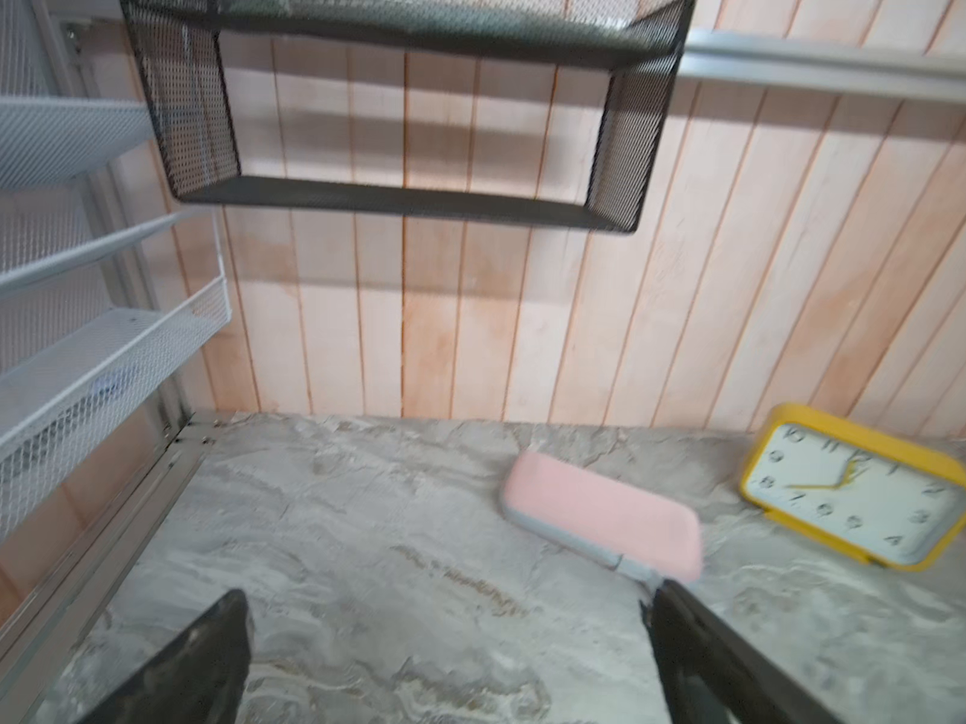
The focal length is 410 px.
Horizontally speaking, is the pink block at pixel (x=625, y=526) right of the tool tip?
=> Yes
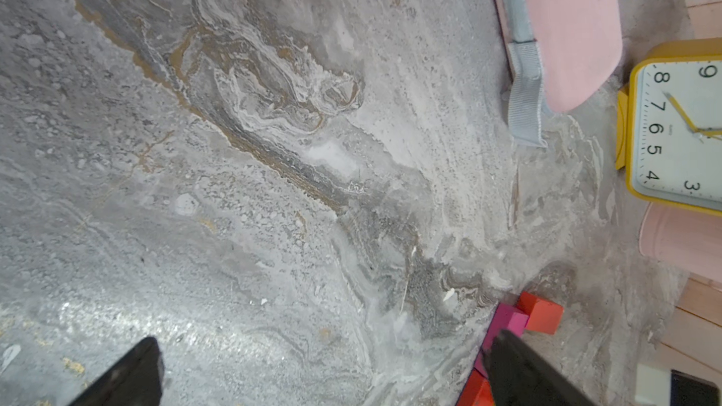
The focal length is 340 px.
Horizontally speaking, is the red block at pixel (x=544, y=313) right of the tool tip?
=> Yes
